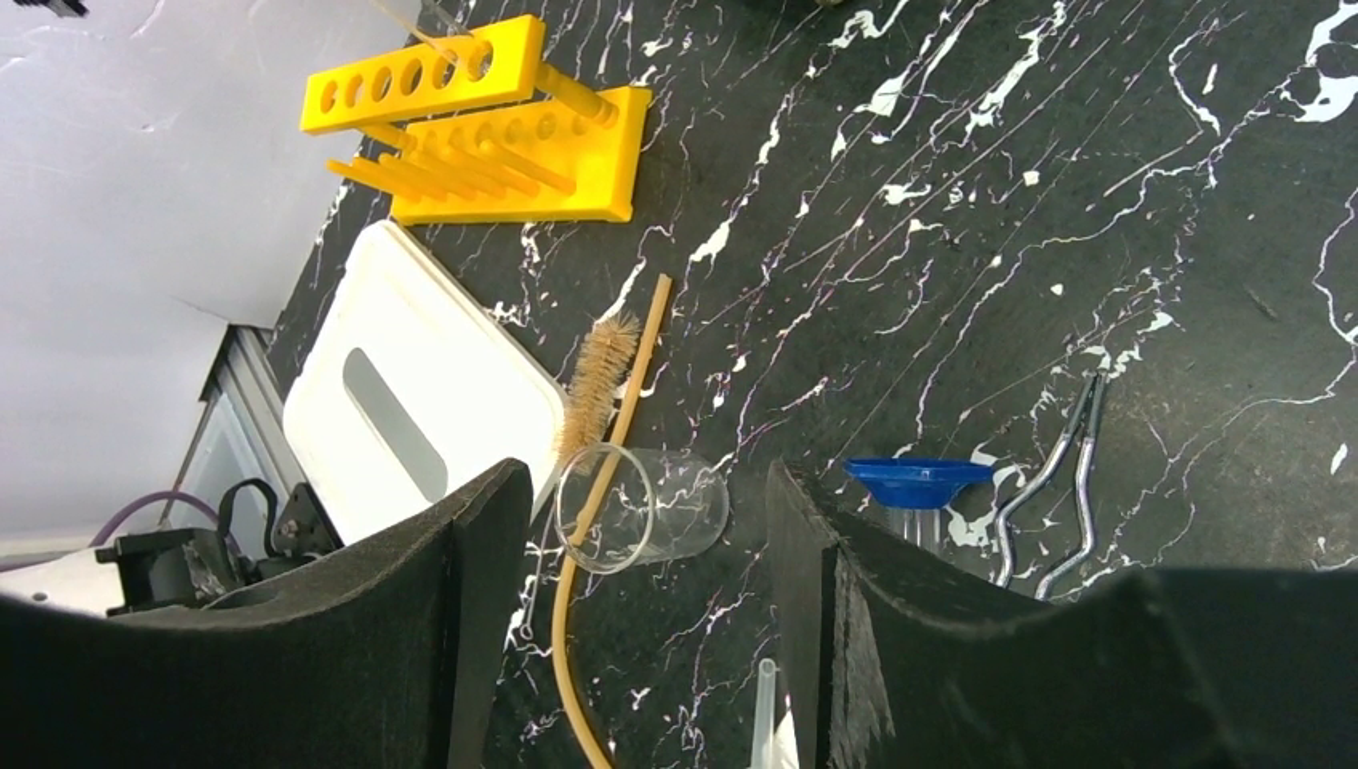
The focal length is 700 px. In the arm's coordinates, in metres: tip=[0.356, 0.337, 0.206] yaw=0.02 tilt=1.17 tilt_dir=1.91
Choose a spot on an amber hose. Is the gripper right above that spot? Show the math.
Amber hose: pixel (572, 708)
Where the gripper would land: (877, 493)
Error right in the image ≈ -0.199 m
Error up in the image ≈ -0.113 m
Image right, in the arm's axes = (cos(yaw), sin(yaw)) = (cos(0.02), sin(0.02)) = (1.000, 0.020)
Image up, in the arm's axes = (-sin(yaw), cos(yaw)) = (-0.020, 1.000)
Move = error right · image right + error up · image up = -0.199 · (1.000, 0.020) + (-0.113) · (-0.020, 1.000) = (-0.197, -0.117) m
New position = tip + move = (0.356, 0.337) + (-0.197, -0.117) = (0.159, 0.220) m
Length of the move = √((-0.197)² + (-0.117)²) = 0.229 m
Lined up (within 0.02 m)? 0.229 ≥ 0.02, so no
